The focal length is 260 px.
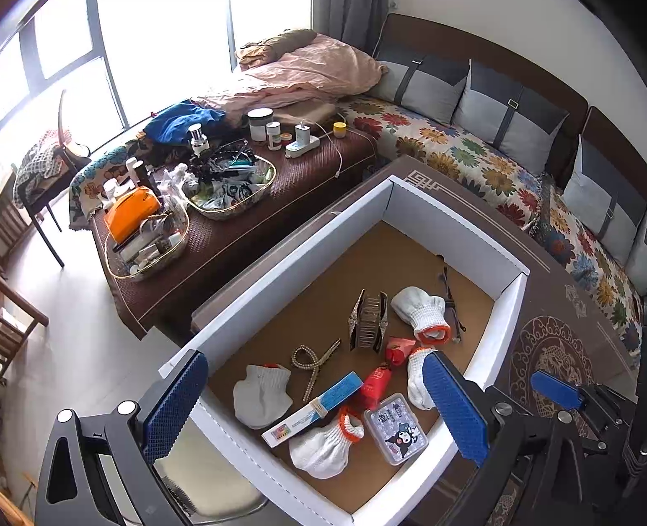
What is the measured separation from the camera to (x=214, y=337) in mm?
281

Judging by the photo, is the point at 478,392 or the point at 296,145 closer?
the point at 478,392

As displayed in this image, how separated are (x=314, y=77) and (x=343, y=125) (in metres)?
0.352

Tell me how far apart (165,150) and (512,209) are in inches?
51.96

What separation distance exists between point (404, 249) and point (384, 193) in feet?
0.375

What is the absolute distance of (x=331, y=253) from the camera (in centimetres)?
42.4

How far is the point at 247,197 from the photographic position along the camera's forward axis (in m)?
0.598

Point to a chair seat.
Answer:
(202, 483)

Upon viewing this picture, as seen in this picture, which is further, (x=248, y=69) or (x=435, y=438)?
(x=248, y=69)

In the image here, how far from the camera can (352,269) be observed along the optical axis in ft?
1.477

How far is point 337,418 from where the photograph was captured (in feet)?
0.950

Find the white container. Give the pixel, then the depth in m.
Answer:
(288, 261), 0.338 m

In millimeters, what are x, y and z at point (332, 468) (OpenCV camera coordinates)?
(13, 243, 236)

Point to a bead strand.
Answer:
(313, 361)

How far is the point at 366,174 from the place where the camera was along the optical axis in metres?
0.932

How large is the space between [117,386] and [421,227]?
1374mm

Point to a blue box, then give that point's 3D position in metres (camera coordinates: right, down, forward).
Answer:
(315, 407), at (-0.008, 0.176, 0.280)

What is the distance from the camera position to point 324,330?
0.383 m

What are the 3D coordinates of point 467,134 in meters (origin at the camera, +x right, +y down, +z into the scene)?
(0.738, -0.670, 1.058)

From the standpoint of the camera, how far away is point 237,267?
65.3 centimetres
